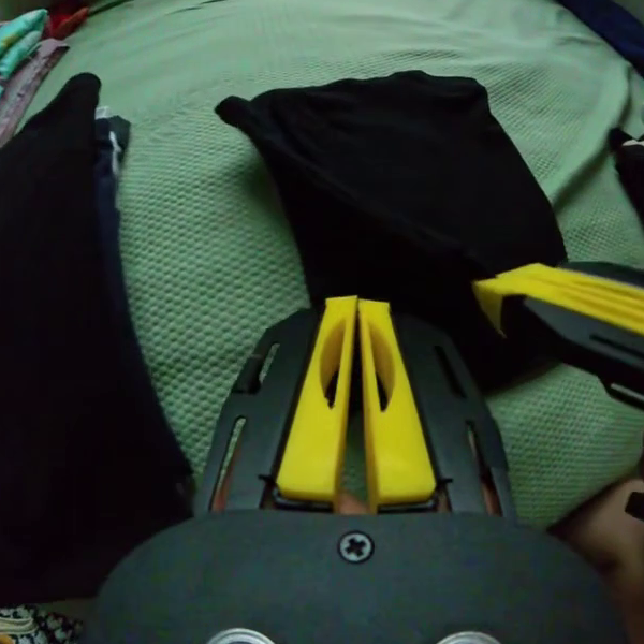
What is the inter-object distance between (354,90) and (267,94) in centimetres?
10.3

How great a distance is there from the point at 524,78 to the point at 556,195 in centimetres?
30.7

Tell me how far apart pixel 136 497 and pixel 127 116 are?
46.9cm

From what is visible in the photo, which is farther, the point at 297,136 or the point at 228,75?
the point at 228,75

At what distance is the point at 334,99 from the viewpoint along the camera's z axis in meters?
0.290

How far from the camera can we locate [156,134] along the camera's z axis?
31.1 centimetres

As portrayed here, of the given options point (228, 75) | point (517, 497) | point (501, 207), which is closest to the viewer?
point (517, 497)

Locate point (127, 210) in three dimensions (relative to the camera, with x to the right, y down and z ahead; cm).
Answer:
(-21.4, -11.7, 28.0)

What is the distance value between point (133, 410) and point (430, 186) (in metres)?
0.340

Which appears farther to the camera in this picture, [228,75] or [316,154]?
[228,75]

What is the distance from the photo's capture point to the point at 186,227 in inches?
10.79

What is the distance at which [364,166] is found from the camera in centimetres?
28.0

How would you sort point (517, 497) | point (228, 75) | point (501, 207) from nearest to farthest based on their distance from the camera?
point (517, 497), point (501, 207), point (228, 75)

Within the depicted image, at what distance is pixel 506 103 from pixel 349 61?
0.261 m

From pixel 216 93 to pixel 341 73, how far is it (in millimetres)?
176

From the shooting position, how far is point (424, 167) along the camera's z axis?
284mm

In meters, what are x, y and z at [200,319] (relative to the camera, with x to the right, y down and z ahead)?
(-0.107, -0.002, 0.256)

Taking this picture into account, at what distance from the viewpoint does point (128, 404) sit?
0.203m

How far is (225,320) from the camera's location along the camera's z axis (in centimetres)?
25.6

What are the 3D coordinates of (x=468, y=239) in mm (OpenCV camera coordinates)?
(144, -83, 271)

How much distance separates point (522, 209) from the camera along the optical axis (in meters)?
0.276

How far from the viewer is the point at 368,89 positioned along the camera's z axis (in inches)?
11.81

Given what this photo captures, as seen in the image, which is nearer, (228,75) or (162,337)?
(162,337)
